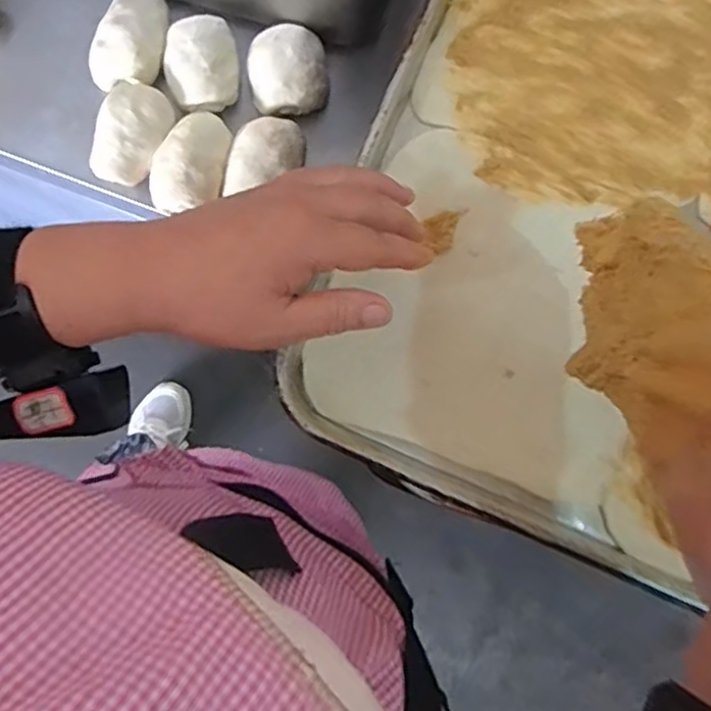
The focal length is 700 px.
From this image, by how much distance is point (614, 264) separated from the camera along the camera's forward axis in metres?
0.365

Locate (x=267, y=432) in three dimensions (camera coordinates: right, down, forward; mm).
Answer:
(-168, 133, 1322)

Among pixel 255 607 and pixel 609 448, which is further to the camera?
pixel 609 448

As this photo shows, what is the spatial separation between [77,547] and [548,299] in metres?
0.295

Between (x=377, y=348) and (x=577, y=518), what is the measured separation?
14.0cm

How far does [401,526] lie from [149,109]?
3.311 ft

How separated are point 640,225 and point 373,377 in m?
0.162

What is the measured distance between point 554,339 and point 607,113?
0.487 ft

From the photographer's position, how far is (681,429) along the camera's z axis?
0.327 metres

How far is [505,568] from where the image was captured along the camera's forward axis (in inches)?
51.38

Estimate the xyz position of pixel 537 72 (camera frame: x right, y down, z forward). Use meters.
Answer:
(0.113, -0.180, 0.442)

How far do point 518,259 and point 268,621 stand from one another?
26.1 centimetres

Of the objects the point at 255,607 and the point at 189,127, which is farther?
the point at 189,127

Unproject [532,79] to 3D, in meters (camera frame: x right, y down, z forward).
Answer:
(0.111, -0.176, 0.441)

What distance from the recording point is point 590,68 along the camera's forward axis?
0.448 meters

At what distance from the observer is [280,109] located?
0.540 metres

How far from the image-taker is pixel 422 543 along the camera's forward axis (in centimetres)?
133.6

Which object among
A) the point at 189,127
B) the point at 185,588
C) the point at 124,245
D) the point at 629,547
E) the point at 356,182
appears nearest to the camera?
the point at 185,588

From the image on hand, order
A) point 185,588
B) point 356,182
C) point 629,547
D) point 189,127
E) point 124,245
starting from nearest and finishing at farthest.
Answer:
point 185,588, point 124,245, point 356,182, point 629,547, point 189,127

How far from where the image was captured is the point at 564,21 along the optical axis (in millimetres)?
449

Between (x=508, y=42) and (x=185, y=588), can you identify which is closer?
(x=185, y=588)

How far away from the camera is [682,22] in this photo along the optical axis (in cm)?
45.8

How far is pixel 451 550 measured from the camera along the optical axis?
1320mm
